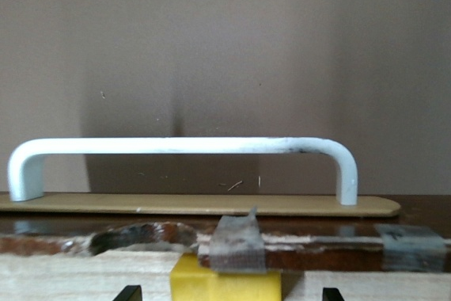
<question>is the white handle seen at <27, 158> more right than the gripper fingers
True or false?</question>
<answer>False.</answer>
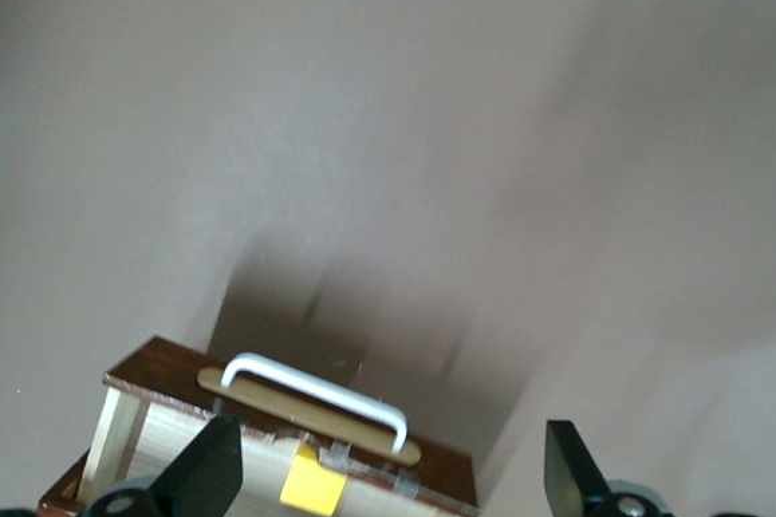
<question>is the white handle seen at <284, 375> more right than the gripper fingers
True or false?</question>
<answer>False.</answer>
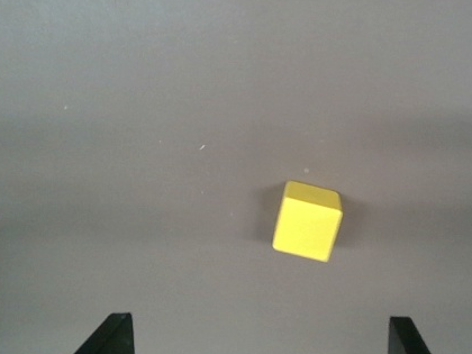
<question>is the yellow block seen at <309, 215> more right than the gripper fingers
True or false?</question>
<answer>True.</answer>
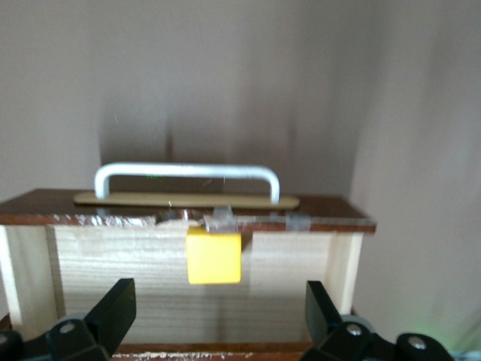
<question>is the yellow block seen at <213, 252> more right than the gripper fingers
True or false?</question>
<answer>False.</answer>
